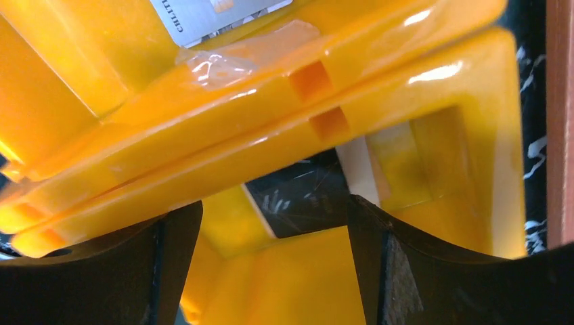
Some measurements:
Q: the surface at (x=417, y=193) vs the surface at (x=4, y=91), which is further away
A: The surface at (x=417, y=193).
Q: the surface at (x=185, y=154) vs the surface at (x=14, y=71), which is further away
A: The surface at (x=14, y=71).
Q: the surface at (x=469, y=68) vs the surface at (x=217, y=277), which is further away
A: The surface at (x=217, y=277).
